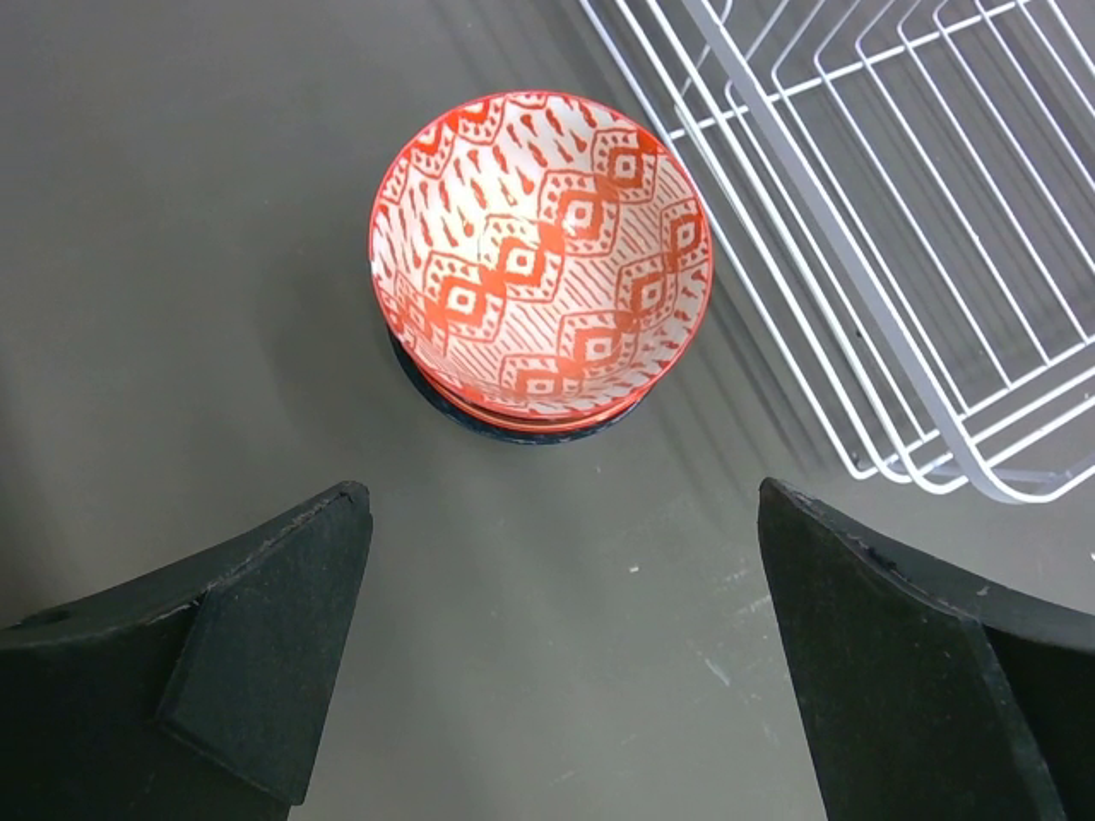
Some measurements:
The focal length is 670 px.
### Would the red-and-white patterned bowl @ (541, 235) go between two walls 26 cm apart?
yes

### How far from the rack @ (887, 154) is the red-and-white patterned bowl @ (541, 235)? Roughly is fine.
Somewhere around 23 cm.

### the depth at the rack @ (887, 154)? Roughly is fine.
Depth: 38 cm.

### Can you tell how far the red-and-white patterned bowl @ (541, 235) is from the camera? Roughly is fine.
Approximately 27 cm.

